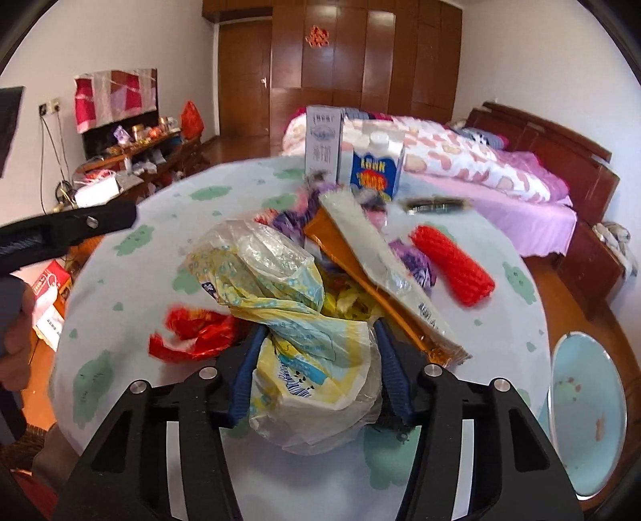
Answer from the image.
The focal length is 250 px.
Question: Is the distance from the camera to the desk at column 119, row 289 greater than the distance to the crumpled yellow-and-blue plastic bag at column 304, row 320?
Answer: yes

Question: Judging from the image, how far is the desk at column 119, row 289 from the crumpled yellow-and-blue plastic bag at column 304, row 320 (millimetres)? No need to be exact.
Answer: 207 mm

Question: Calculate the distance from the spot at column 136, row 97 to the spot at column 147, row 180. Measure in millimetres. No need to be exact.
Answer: 774 mm

